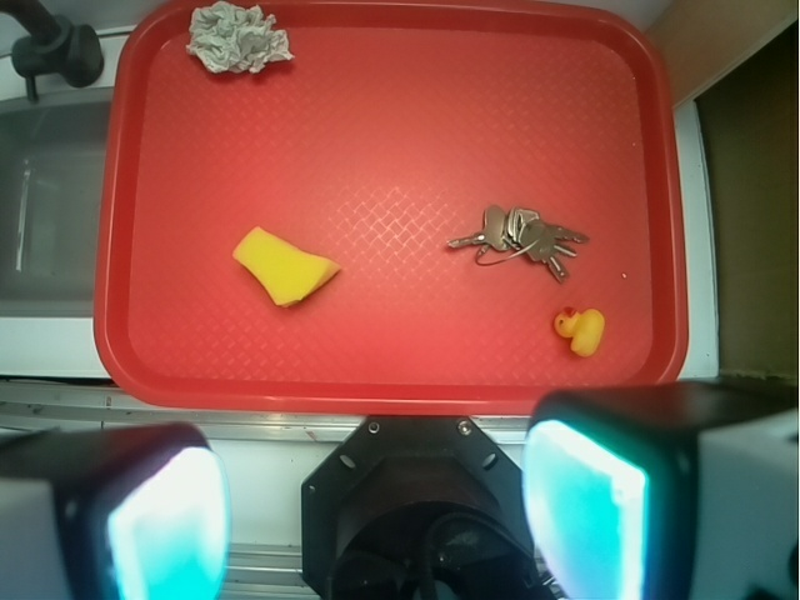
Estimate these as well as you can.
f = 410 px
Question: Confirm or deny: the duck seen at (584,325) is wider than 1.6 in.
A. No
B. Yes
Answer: A. No

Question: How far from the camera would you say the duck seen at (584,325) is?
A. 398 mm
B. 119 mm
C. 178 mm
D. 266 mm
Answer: D. 266 mm

